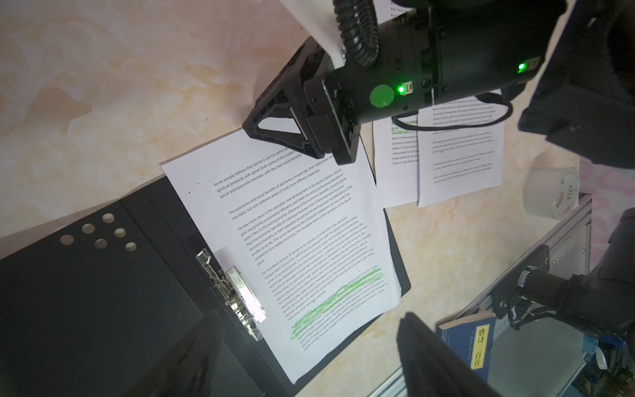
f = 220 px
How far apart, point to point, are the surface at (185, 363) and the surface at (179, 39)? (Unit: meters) ~0.236 m.
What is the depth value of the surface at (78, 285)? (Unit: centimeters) ~18.7 cm.
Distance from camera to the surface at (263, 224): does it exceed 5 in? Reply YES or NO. YES.
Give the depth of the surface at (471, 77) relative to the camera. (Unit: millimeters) ~126 mm.
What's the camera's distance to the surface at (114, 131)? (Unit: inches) ~7.5 in.
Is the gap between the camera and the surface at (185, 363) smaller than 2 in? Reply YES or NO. NO.
